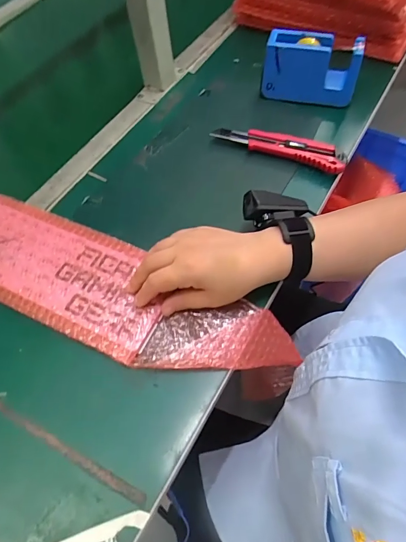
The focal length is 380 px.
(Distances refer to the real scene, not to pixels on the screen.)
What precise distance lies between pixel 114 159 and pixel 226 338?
302mm

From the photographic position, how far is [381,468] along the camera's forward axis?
0.198m

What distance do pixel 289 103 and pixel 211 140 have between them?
5.48 inches

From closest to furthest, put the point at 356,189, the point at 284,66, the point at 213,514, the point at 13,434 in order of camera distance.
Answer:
the point at 13,434
the point at 213,514
the point at 284,66
the point at 356,189

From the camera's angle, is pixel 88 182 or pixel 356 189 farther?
pixel 356 189

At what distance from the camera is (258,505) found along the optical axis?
0.452 metres

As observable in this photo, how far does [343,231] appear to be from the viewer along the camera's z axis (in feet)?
1.257

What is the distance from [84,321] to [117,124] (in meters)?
0.318

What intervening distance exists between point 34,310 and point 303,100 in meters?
0.468

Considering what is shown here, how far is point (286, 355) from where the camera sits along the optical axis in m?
0.414

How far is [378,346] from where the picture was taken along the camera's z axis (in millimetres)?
245

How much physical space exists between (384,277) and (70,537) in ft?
1.070

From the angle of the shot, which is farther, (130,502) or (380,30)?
(380,30)

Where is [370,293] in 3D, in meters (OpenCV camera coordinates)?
(0.132, 0.017, 0.298)

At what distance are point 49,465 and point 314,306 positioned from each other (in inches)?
18.13

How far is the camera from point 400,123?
157.9 cm

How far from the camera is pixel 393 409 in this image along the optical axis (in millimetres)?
213

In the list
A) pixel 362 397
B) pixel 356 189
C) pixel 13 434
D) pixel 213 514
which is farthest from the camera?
pixel 356 189

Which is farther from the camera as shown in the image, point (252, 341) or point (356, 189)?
point (356, 189)

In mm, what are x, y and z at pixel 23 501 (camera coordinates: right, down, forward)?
(-152, 196, 321)

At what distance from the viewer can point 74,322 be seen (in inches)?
15.52

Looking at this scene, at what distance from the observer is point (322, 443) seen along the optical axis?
9.62 inches

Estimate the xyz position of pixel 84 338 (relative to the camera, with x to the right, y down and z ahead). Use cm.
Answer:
(-12.0, 6.8, 38.3)
